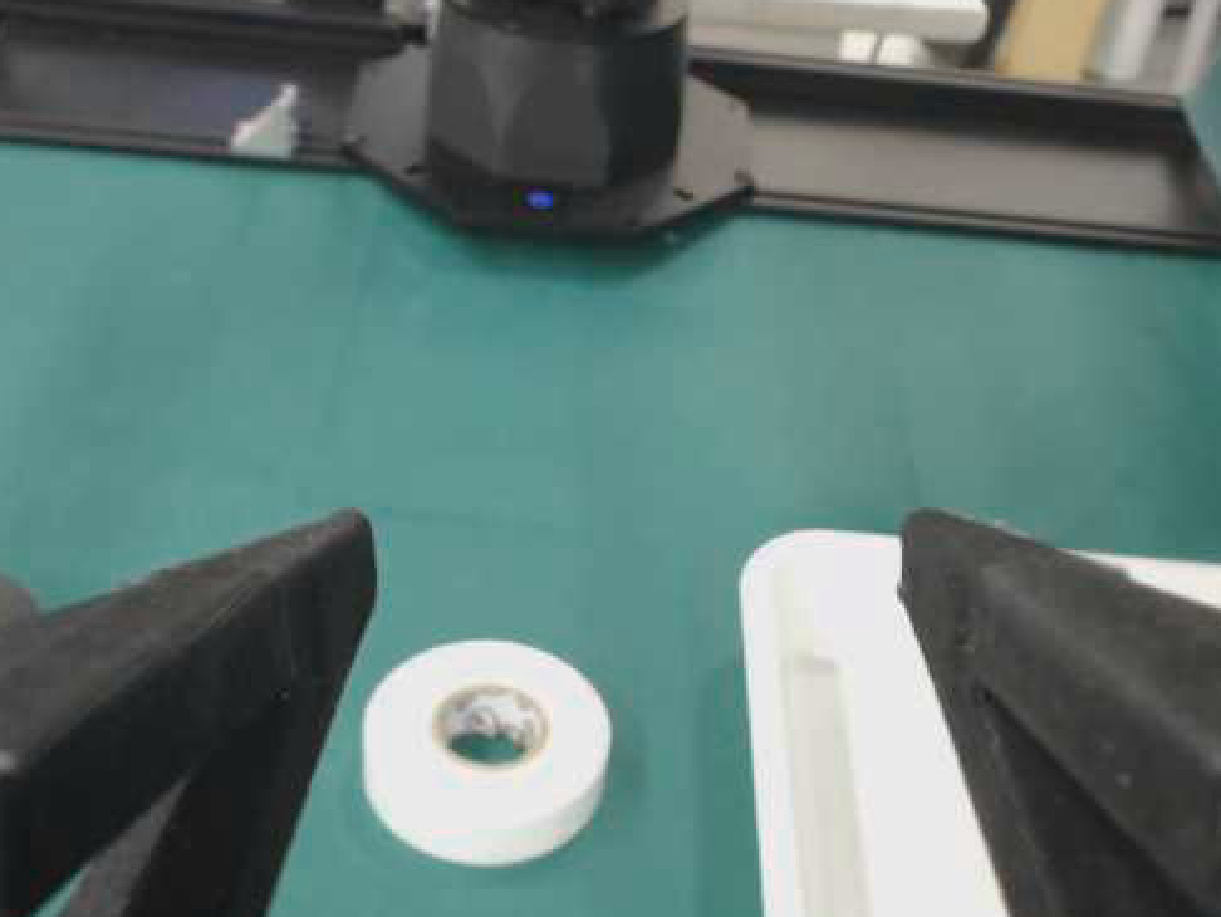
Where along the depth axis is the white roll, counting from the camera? ~0.465 meters
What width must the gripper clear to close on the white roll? ~0.073 meters
